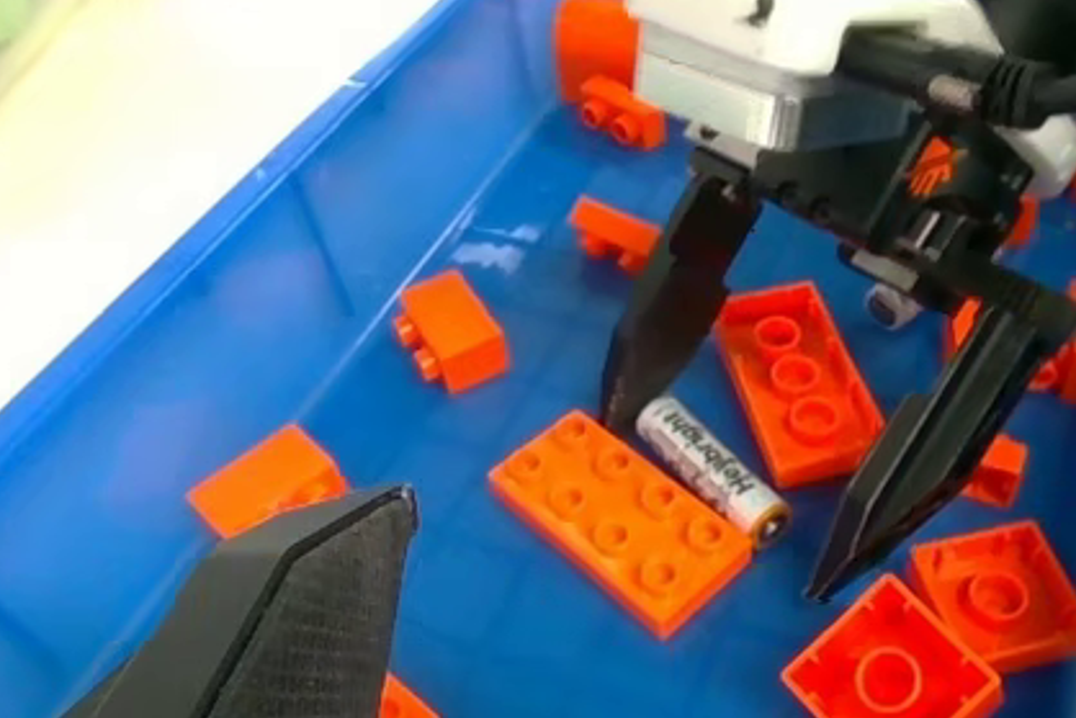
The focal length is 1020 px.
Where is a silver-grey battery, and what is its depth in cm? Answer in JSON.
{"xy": [665, 423], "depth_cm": 23.8}
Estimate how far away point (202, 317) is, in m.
0.219
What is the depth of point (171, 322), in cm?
21.2
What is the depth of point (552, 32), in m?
0.334
